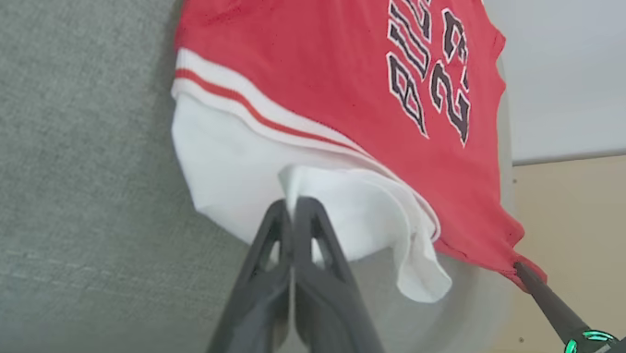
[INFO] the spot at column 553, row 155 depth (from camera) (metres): 1.362
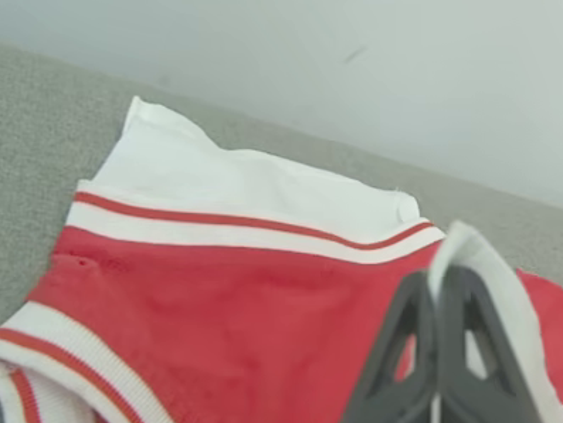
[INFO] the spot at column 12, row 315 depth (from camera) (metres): 0.217
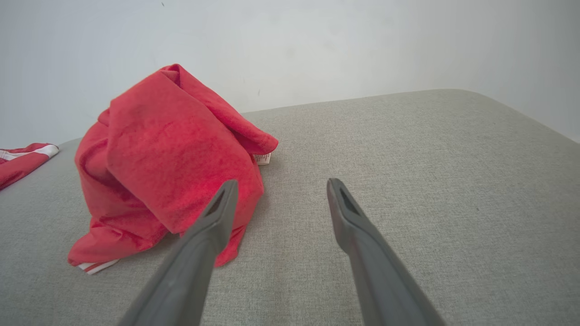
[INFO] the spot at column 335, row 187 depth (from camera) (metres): 0.105
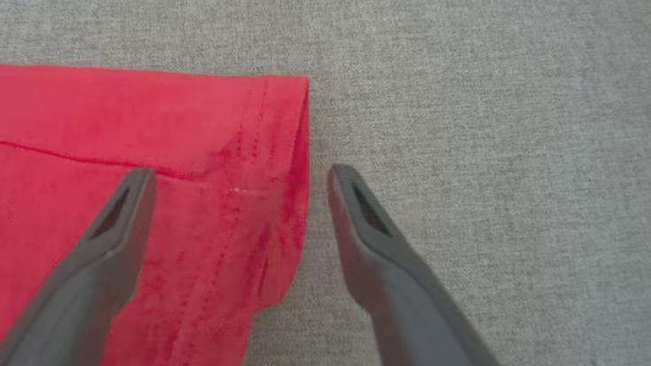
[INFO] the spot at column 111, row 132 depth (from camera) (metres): 0.129
